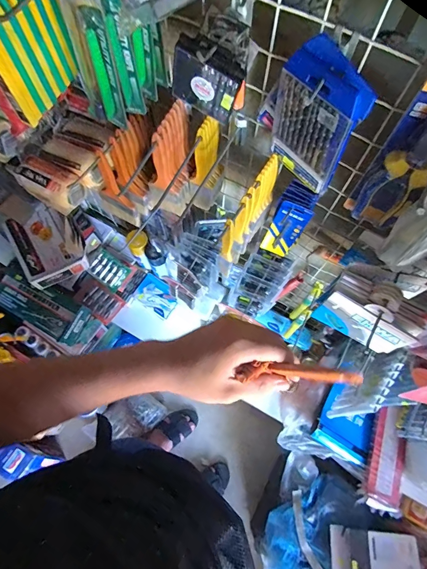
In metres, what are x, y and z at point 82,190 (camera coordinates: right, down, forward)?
(-0.233, -0.168, 0.605)

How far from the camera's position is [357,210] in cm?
49.2

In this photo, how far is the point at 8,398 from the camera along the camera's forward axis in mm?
350

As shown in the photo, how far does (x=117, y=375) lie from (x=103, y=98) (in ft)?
1.129

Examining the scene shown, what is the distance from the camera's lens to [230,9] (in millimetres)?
370

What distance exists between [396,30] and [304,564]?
4.383 ft

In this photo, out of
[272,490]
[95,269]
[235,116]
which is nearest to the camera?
[235,116]

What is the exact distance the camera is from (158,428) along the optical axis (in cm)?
134.5

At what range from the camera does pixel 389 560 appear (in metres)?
0.953

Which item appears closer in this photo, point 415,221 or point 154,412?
point 415,221

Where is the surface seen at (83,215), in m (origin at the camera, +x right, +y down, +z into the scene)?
(-0.418, -0.221, 1.096)

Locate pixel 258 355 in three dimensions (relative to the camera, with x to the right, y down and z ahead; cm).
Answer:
(4.2, 6.7, 31.8)

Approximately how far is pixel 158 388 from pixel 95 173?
430mm

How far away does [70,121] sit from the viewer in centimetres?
64.2

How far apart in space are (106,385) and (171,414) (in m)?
1.133

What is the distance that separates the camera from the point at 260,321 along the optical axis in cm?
105.2

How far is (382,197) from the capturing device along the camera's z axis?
470 mm

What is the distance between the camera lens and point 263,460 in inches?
51.80

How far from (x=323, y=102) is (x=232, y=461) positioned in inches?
51.58

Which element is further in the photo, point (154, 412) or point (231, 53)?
point (154, 412)

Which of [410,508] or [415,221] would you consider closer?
[415,221]

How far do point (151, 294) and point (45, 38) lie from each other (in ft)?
2.563

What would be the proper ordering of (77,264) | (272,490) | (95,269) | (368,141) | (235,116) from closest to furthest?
(368,141) → (235,116) → (77,264) → (95,269) → (272,490)
